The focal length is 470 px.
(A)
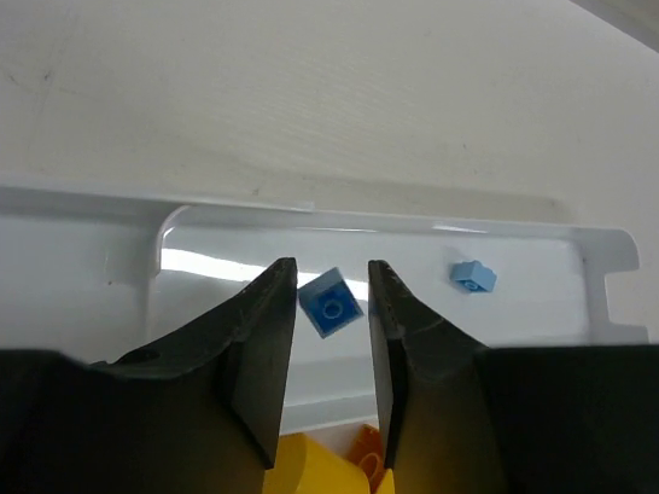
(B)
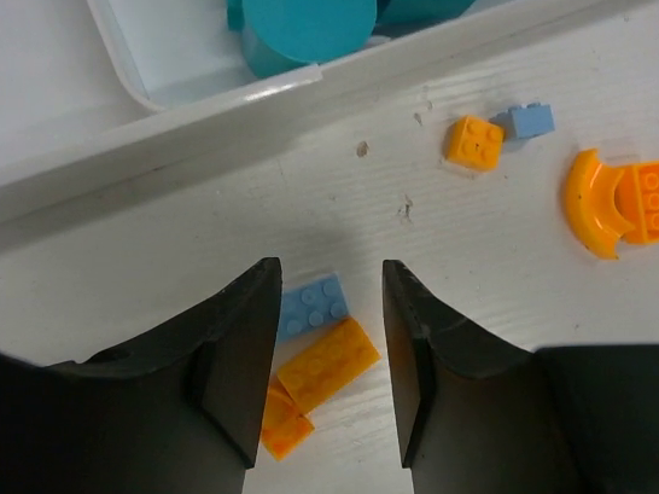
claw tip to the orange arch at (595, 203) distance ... 4 in
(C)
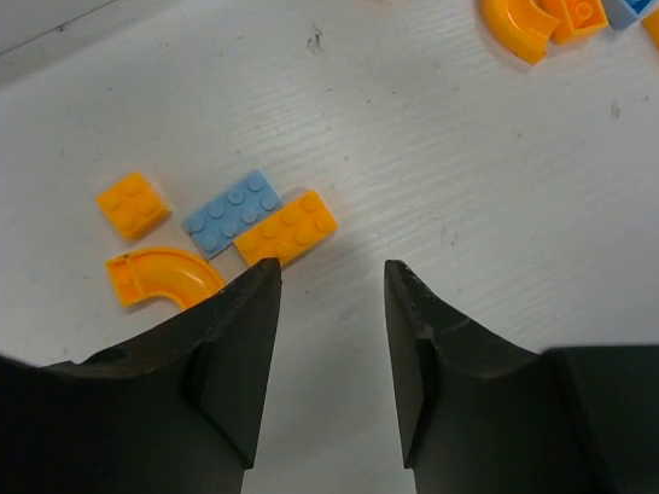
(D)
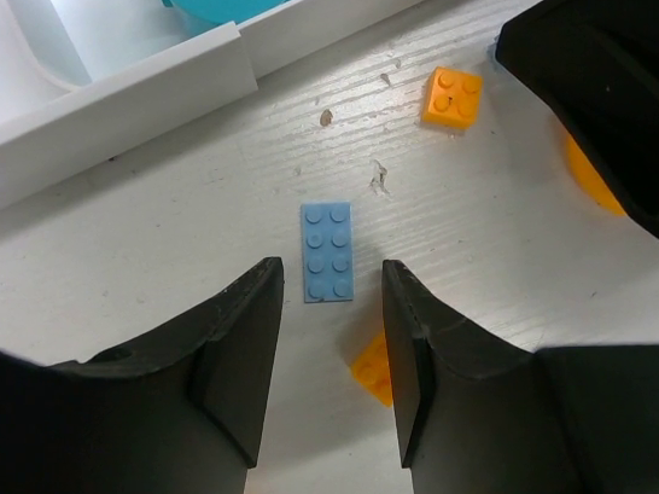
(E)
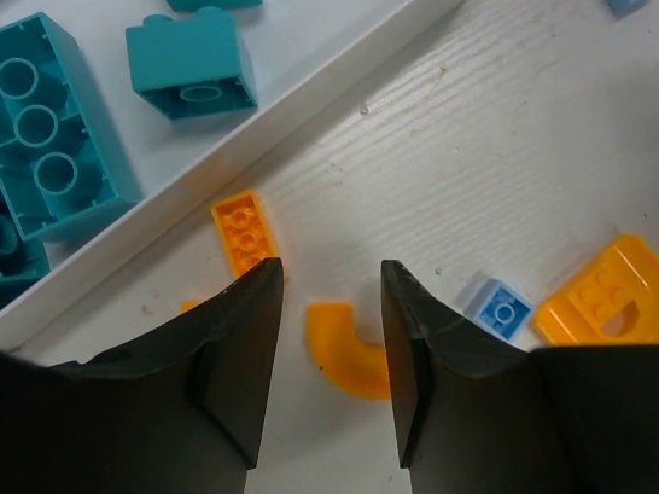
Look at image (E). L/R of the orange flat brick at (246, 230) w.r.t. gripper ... left
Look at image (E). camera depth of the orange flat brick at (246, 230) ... 6 in
